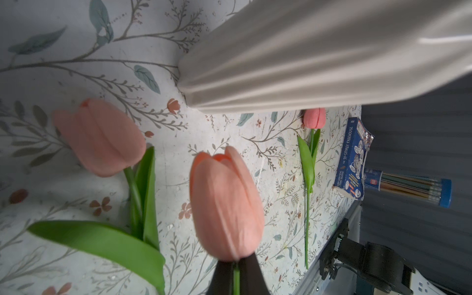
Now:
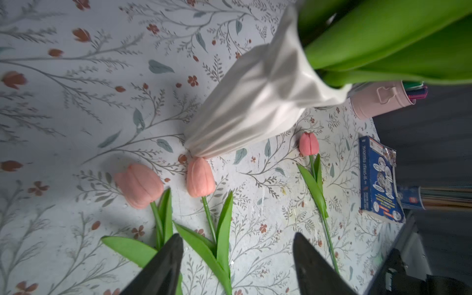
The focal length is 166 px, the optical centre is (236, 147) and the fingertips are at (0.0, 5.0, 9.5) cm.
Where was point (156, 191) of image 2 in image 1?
[135, 152]
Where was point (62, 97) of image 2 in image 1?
out of view
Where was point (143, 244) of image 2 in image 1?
[110, 229]
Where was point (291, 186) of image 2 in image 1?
[288, 159]
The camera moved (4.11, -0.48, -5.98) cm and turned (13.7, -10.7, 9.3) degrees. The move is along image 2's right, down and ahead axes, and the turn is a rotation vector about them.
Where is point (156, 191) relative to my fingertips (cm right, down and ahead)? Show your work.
In image 1: (135, 152)
Lens distortion: small
With the camera's turn undone = (135, 152) rotated by (-13.7, 10.7, -9.3) degrees = (175, 204)
Parallax in x = 175 − 156 = 19 px
Pixels from centre = 175 − 236 = -61 px
Depth = (focal length × move right − pixels from centre × move ahead) / parallax = (166 × 4.11 − (-61) × (-5.98)) / 19 = (682.26 − 364.78) / 19 = 317.48 / 19 = 16.7 cm
Right of the camera ≈ -8.0 cm
Down from the camera ≈ 4.2 cm
Offset = (right, down, depth) − fingertips = (-8.0, 4.2, 16.7) − (0.0, 5.0, 9.5) = (-8.0, -0.8, 7.2) cm
Between the fingers? no
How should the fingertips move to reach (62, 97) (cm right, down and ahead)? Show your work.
In image 1: out of view, so can't triangulate
Depth by eye ≈ 16.5 cm
Right of the camera ≈ -17.4 cm
Down from the camera ≈ -4.7 cm
Offset = (right, down, depth) − fingertips = (-17.4, -4.7, 16.5) − (0.0, 5.0, 9.5) = (-17.4, -9.7, 7.0) cm
Between the fingers? no
